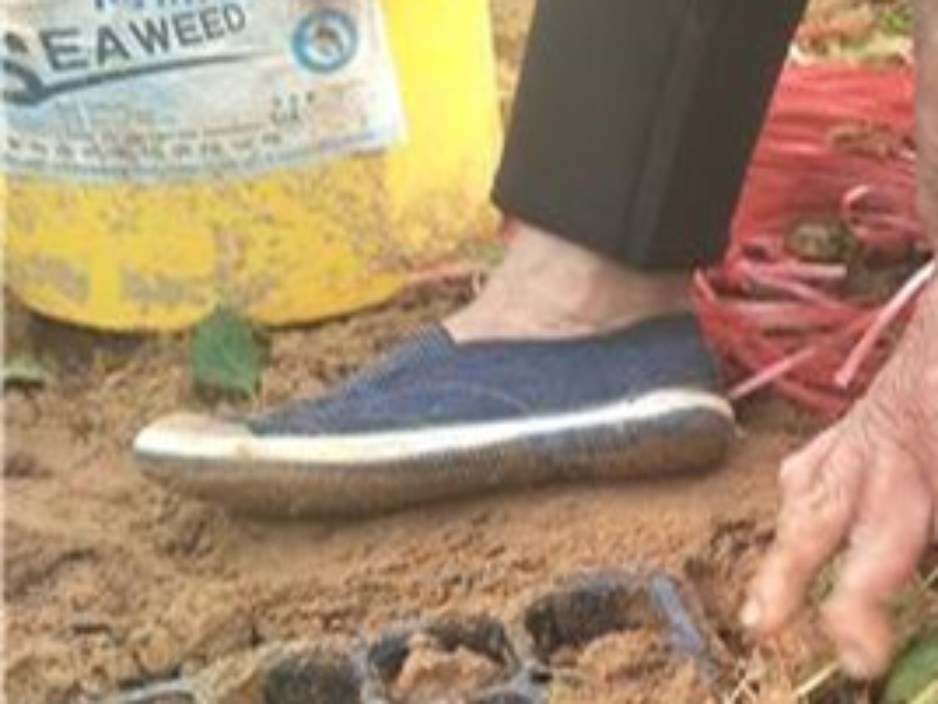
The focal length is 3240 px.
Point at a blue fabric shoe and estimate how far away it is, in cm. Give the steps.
Pixel: (463, 422)
Edges: (141, 464), (715, 387)
Apparent span = sqrt((715 - 141)^2 + (464 - 387)^2) = 579 px
Actual span: about 23.6 cm
Distance from the camera = focal length * actual span / apparent span = 3240 * 23.6 / 579 = 132.1 cm
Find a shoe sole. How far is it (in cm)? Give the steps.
Pixel: (435, 457)
Edges: (148, 471), (729, 436)
Apparent span = sqrt((729 - 148)^2 + (471 - 436)^2) = 582 px
Actual span: about 23.5 cm
Distance from the camera = focal length * actual span / apparent span = 3240 * 23.5 / 582 = 130.8 cm
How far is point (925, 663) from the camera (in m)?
1.13
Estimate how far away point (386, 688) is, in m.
1.22
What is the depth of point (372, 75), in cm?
143.5
